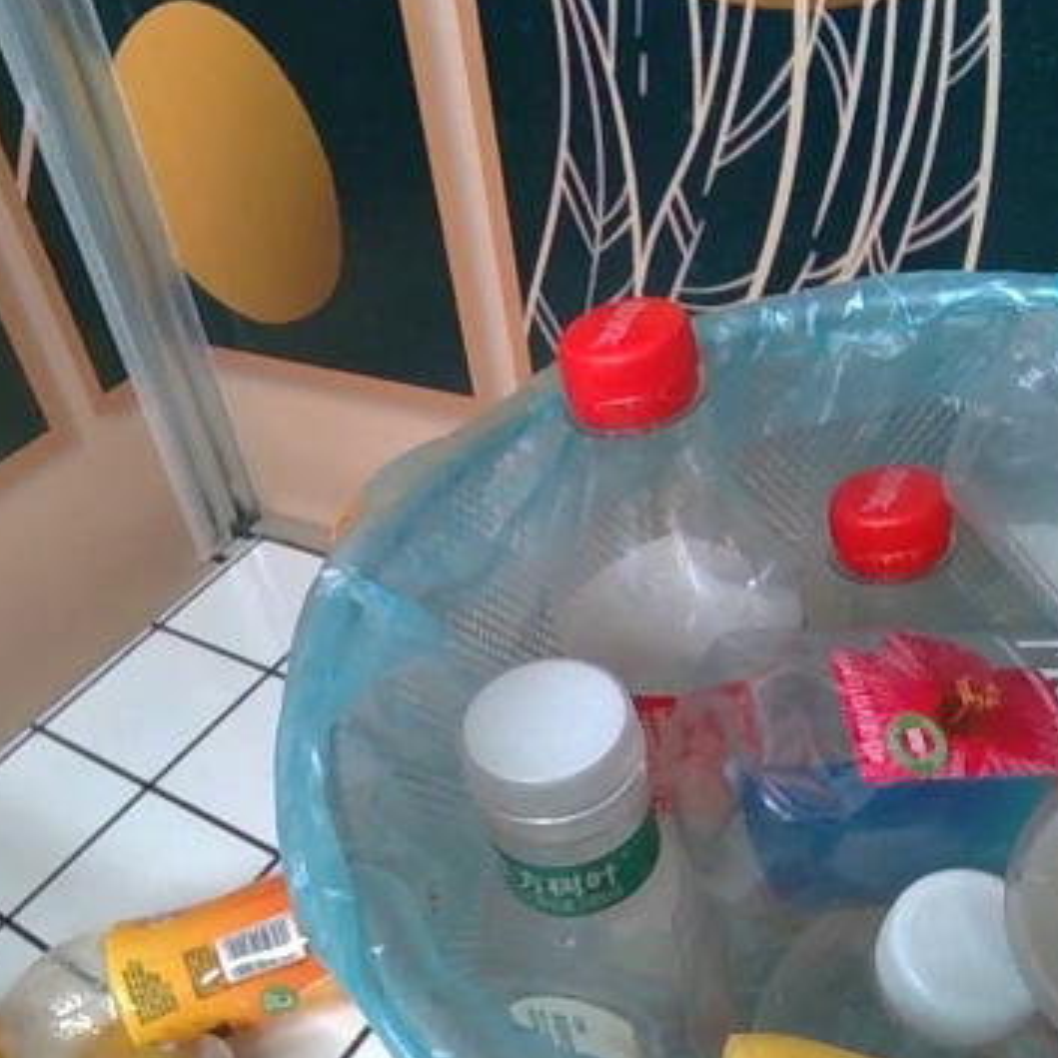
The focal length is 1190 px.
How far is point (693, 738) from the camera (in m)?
0.277
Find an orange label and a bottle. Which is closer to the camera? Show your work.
Orange label: at (229, 963), depth: about 47.4 cm
Bottle: at (600, 948), depth: about 27.5 cm
Compare the depths: 27.5 < 47.4
Closer to the camera: bottle
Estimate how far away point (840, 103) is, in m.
0.437
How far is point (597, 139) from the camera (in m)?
0.508
